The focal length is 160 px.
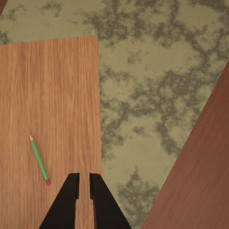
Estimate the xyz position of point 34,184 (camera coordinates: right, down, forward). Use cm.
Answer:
(-18.5, 16.2, 35.4)

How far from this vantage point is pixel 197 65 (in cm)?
38.9

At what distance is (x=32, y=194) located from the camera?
0.35 m

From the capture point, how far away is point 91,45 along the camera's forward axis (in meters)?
0.38

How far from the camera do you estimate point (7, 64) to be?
36.2cm

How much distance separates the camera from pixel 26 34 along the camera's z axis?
14.53 inches

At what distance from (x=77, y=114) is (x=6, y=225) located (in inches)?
12.29

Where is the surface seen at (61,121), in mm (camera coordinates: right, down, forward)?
(-121, 17, 364)

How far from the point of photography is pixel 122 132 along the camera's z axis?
373mm

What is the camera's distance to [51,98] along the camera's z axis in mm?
365

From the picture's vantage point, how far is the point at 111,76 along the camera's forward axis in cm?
37.7

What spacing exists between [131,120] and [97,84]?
0.363ft

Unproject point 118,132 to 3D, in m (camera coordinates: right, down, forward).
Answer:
(0.006, 0.039, 0.372)

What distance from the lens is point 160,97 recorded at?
38.1 centimetres

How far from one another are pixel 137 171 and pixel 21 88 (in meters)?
0.33
